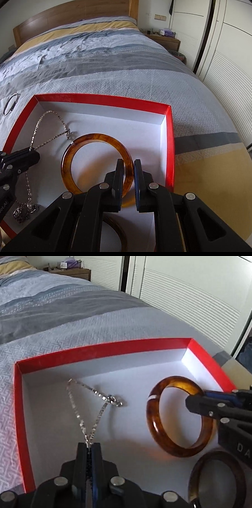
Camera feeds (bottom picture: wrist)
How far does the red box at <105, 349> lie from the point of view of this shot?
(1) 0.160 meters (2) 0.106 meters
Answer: 1
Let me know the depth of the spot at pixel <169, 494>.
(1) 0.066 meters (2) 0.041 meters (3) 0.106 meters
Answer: 1
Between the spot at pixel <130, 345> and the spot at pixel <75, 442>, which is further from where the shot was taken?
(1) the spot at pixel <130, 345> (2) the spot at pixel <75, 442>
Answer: 1
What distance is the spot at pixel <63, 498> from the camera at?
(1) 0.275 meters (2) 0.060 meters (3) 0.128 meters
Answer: 2
